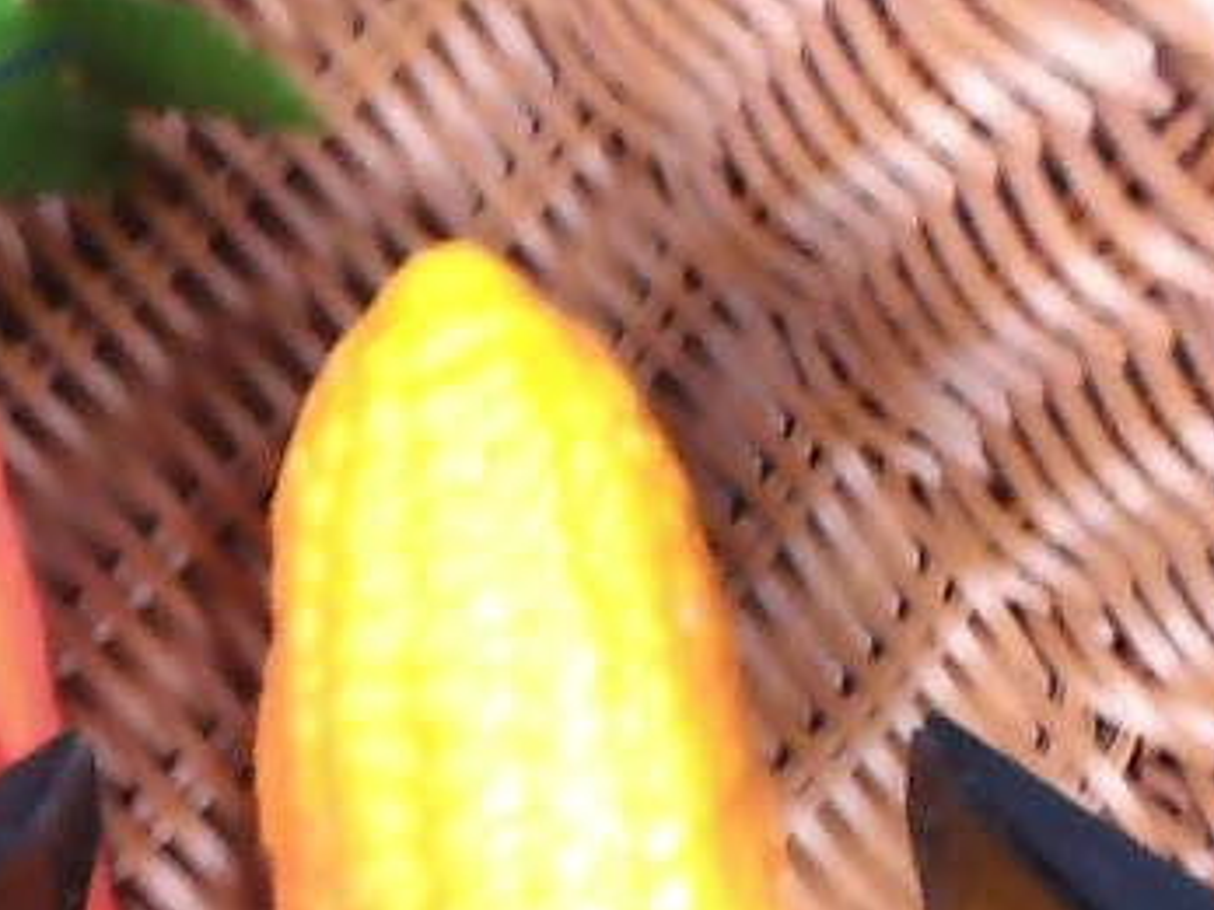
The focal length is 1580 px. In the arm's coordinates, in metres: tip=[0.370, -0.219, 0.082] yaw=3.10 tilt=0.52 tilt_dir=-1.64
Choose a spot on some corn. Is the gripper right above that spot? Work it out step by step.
Corn: pixel (533, 806)
Where the gripper would land: (520, 764)
Error right in the image ≈ 0.001 m
Error up in the image ≈ -0.003 m
Image right, in the arm's axes = (cos(yaw), sin(yaw)) = (cos(3.10), sin(3.10)) = (-0.999, 0.042)
Image up, in the arm's axes = (-sin(yaw), cos(yaw)) = (-0.042, -0.999)
Move = error right × image right + error up × image up = 0.001 × (-0.999, 0.042) + (-0.003) × (-0.042, -0.999) = (-0.001, 0.003) m
Target = tip + move = (0.370, -0.219) + (-0.001, 0.003) = (0.369, -0.216) m
Length of the move = √((-0.001)² + 0.003²) = 0.003 m
Lined up (within 0.02 m)? 0.003 < 0.02, so yes
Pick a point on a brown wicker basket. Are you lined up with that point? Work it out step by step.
Brown wicker basket: pixel (1040, 246)
Where the gripper would land: (520, 764)
Error right in the image ≈ 0.048 m
Error up in the image ≈ 0.046 m
Image right, in the arm's axes = (cos(yaw), sin(yaw)) = (cos(3.10), sin(3.10)) = (-0.999, 0.042)
Image up, in the arm's axes = (-sin(yaw), cos(yaw)) = (-0.042, -0.999)
Move = error right × image right + error up × image up = 0.048 × (-0.999, 0.042) + 0.046 × (-0.042, -0.999) = (-0.050, -0.044) m
Target = tip + move = (0.370, -0.219) + (-0.050, -0.044) = (0.320, -0.263) m
Length of the move = √((-0.050)² + (-0.044)²) = 0.067 m
Lined up (within 0.02 m)? 0.067 ≥ 0.02, so no
